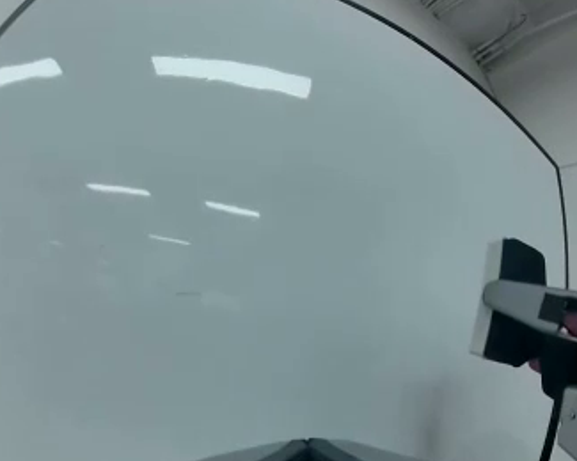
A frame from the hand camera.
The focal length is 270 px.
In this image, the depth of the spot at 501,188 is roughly 0.428 metres.
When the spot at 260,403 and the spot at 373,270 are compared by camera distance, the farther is the spot at 373,270.
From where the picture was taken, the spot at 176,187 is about 0.260 metres away.
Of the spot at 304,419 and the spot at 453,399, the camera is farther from the spot at 453,399.
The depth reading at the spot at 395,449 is 0.231 metres.
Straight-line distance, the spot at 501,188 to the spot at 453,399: 0.390 metres.
